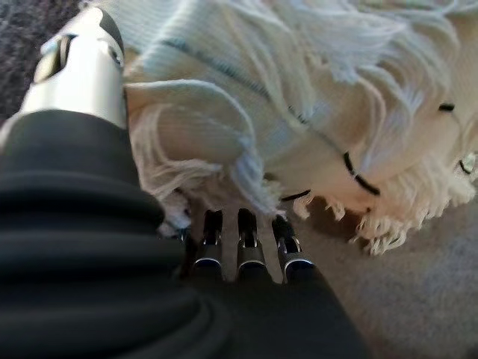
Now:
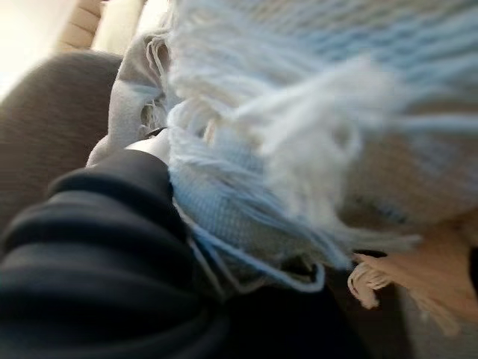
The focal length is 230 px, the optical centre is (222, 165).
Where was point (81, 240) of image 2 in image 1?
moved
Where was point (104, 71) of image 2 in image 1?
out of view
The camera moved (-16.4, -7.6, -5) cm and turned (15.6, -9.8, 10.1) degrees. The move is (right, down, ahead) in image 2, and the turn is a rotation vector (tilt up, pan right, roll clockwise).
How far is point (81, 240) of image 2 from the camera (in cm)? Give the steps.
In image 1: it moved, so can't triangulate
Depth by eye: about 4.9 cm
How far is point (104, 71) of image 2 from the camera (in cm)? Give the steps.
In image 1: out of view, so can't triangulate
Depth by eye: about 35.0 cm
